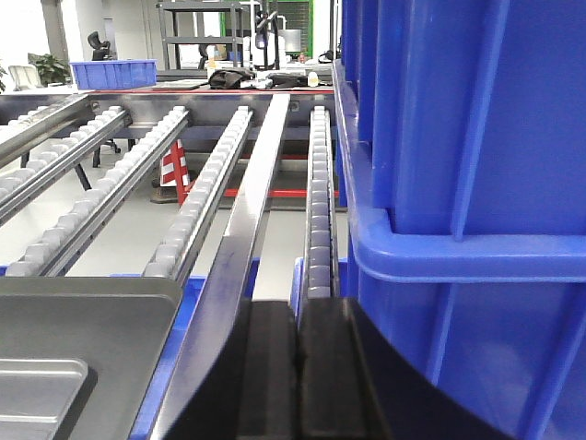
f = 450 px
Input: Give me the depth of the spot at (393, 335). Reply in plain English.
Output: That's 248 millimetres.
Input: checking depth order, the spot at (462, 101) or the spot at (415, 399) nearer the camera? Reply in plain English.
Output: The spot at (415, 399) is nearer.
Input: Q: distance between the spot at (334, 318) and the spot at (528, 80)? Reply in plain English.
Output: Around 145 millimetres, point to point.
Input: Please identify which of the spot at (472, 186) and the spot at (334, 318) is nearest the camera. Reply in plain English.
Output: Pretty sure it's the spot at (334, 318).
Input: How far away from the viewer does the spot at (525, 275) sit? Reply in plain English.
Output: It's about 205 millimetres away.
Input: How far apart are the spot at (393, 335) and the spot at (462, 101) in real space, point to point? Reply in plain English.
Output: It's about 127 millimetres.
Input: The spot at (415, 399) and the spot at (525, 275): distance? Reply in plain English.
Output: About 156 millimetres.
